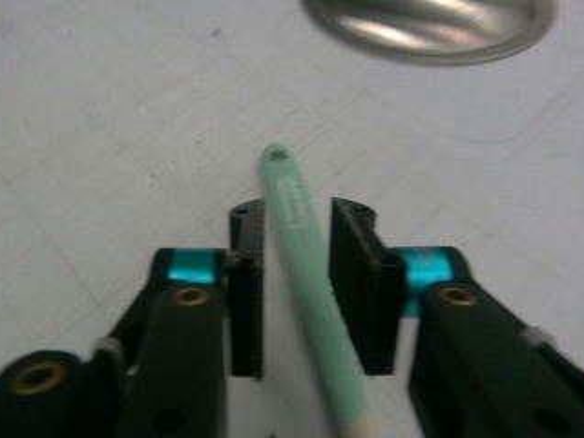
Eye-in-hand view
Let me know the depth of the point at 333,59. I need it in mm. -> Looks like 210 millimetres.
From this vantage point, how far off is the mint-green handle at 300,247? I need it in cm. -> 14.4 centimetres or so.
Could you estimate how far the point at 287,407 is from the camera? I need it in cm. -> That's 11.5 centimetres.
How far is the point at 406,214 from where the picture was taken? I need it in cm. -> 15.5 centimetres, roughly.
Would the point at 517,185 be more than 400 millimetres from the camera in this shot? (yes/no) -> no
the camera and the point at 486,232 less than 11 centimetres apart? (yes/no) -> no
